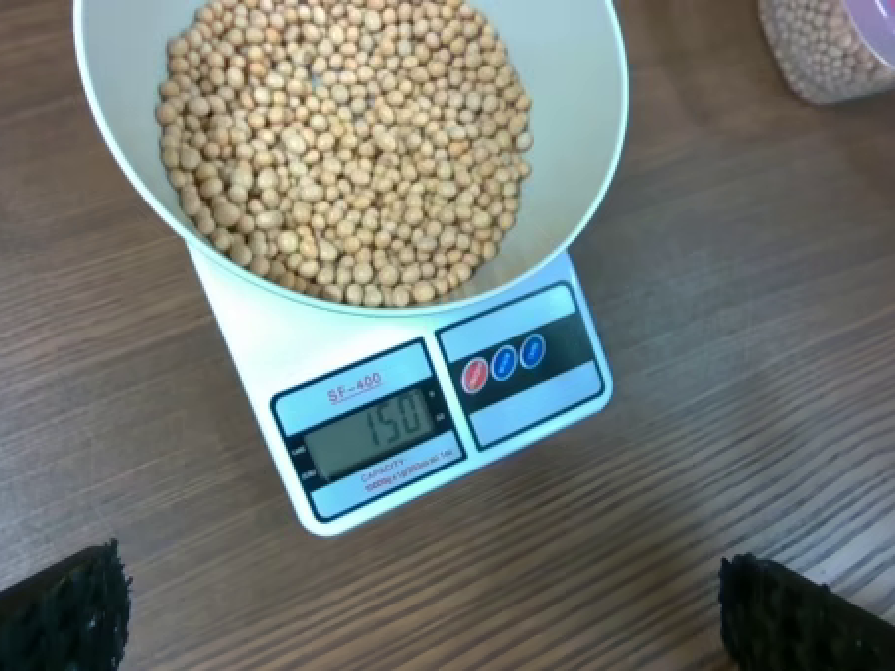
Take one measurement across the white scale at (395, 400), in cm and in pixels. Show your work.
Actual size ≈ 15.0 cm
Edges: (249, 396), (572, 267)
Apparent size = √((572 - 249)² + (396 - 267)²) = 348 px
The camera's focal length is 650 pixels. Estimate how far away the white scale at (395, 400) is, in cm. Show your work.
Depth = focal length × actual size / apparent size = 650 × 15.0 / 348 = 28.0 cm
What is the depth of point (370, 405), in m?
0.264
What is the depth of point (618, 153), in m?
0.210
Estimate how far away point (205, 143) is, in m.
0.223
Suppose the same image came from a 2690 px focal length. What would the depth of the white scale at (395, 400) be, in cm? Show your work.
Depth = focal length × actual size / apparent size = 2690 × 15.0 / 348 = 115.9 cm
